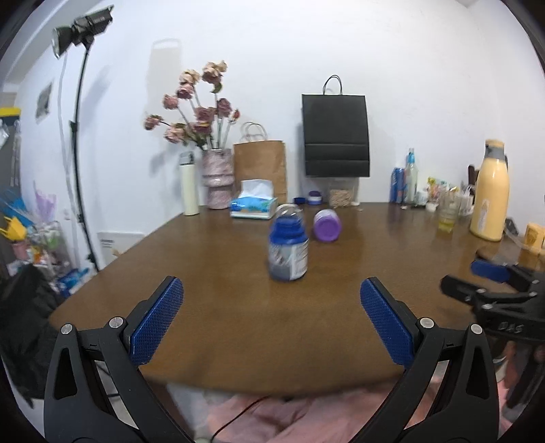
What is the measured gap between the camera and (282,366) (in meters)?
0.174

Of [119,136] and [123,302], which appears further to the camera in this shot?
[119,136]

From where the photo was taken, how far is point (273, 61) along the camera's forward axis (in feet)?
2.417

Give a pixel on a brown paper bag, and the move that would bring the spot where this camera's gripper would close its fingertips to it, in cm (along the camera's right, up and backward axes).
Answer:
(260,166), offset (-4.2, 23.3, -68.9)

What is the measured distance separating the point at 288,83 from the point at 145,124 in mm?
614

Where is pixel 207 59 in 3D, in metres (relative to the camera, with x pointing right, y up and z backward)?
(-0.294, 0.729, -0.738)

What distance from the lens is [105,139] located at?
84.6 cm

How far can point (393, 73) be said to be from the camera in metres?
0.706

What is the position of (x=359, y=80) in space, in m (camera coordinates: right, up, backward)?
(0.400, 0.615, -0.739)

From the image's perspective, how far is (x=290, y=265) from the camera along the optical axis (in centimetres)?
32.2

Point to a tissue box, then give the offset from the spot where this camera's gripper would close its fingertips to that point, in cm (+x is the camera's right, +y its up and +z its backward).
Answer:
(252, 207), offset (-5.7, 6.6, -53.2)

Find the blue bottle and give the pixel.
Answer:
[288, 250]

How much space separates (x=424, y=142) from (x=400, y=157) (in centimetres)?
18.5

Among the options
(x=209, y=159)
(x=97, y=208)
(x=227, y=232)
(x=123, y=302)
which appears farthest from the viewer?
(x=97, y=208)

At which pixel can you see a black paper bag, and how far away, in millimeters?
(336, 136), 714 millimeters

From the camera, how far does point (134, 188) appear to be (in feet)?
3.020

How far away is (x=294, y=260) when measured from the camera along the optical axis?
32.0 centimetres

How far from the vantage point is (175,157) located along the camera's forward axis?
2.876ft

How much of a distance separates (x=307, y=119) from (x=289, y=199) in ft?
1.153

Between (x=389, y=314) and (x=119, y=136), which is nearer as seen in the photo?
(x=389, y=314)

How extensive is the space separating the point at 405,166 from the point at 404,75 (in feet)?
1.578

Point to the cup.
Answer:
(289,210)
